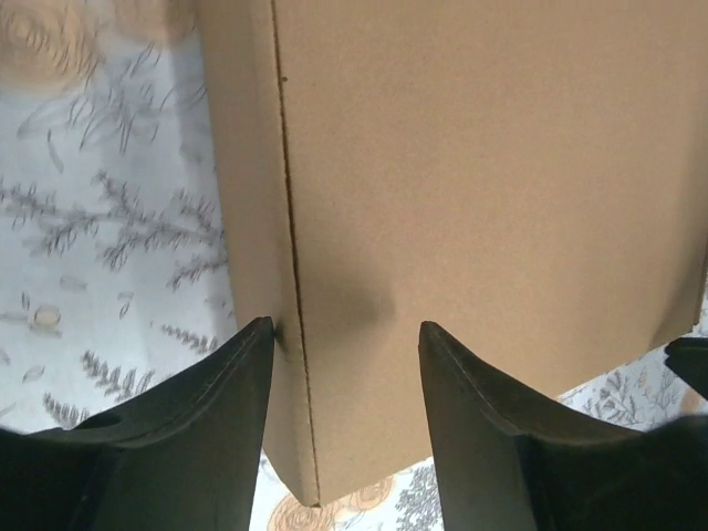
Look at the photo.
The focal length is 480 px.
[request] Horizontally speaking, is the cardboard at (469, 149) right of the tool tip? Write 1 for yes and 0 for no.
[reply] 1
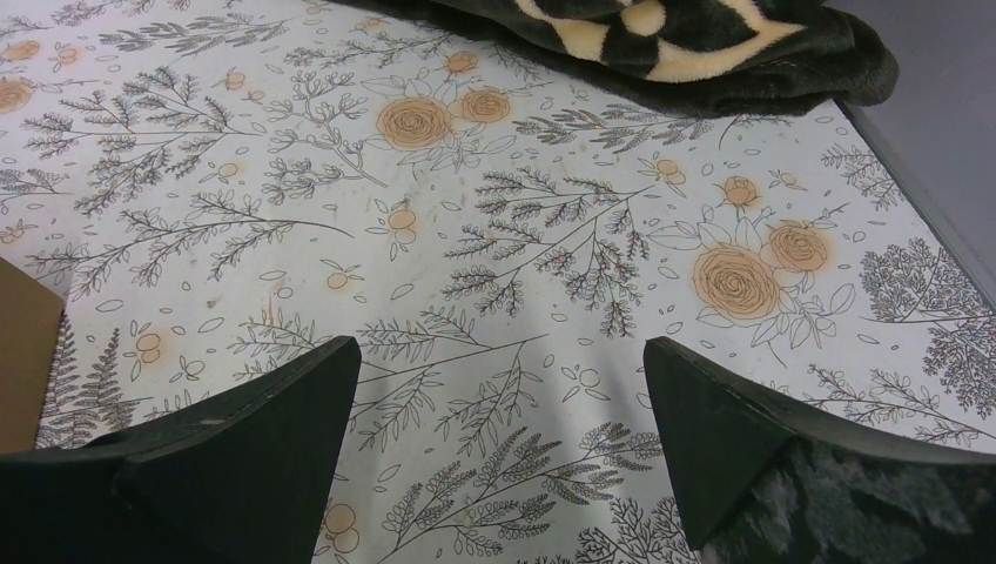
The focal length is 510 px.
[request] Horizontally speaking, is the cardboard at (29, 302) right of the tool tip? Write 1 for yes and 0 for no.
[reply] 0
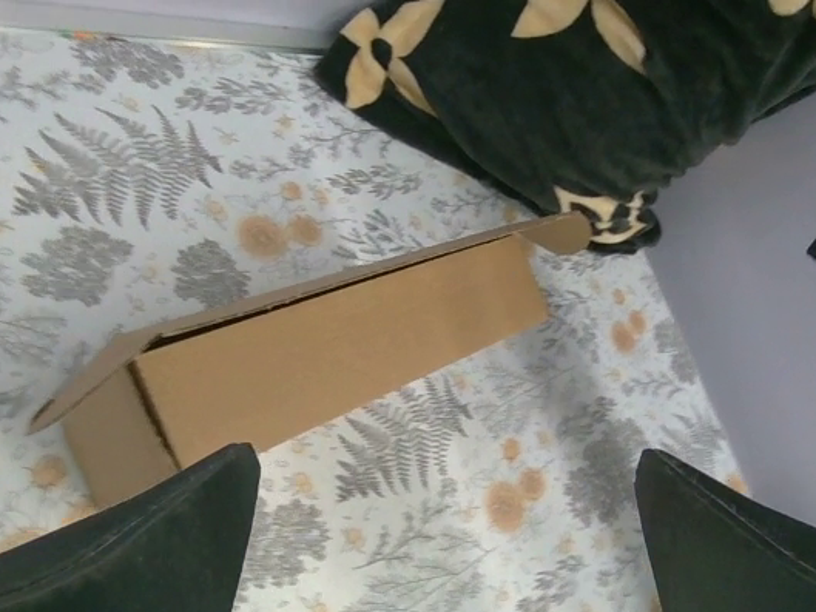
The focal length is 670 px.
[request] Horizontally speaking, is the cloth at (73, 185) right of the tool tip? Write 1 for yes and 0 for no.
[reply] 0
